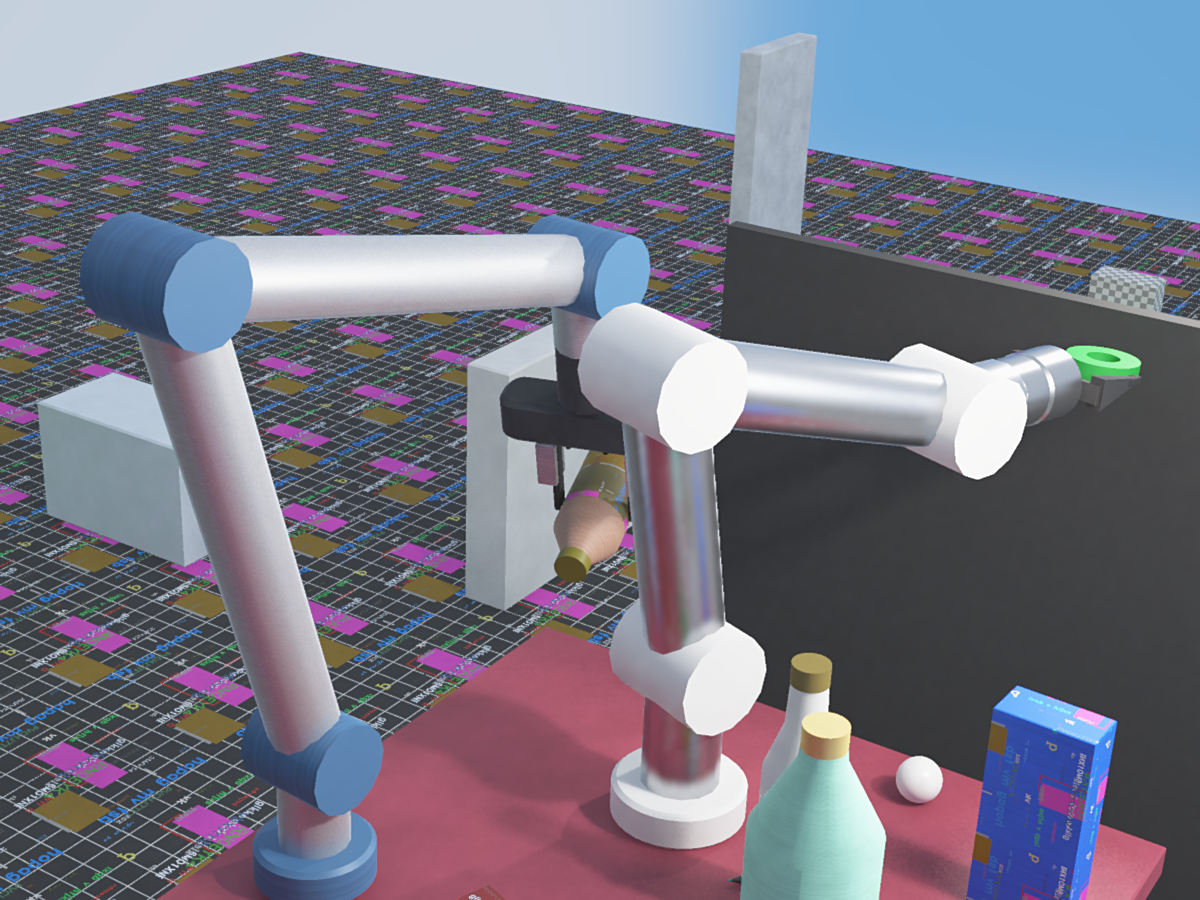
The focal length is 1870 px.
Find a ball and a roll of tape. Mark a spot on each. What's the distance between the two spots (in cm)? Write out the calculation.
Ball: pixel (919, 779), depth ≈ 160.0 cm
Roll of tape: pixel (1103, 362), depth ≈ 173.9 cm
Difference across the image ≈ 41.3 cm
Depth difference = 173.9 - 160.0 = 13.9 cm
Straight-line distance = √(difference across the image² + depth difference²) = √(41.3² + 13.9²) = 43.6 cm
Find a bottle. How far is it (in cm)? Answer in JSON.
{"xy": [591, 516], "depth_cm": 163.8}
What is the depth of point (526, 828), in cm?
156.6
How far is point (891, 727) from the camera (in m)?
2.12
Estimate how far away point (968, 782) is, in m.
1.65
